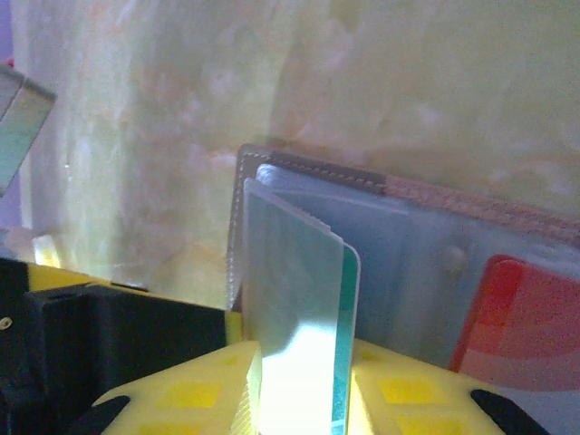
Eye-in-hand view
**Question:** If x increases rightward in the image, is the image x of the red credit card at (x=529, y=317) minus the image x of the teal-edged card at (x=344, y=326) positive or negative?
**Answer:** positive

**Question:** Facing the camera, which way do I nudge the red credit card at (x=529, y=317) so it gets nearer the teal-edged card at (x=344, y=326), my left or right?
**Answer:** right

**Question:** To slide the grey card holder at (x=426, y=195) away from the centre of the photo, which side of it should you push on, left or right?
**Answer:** left

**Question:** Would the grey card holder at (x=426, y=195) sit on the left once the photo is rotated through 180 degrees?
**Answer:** yes

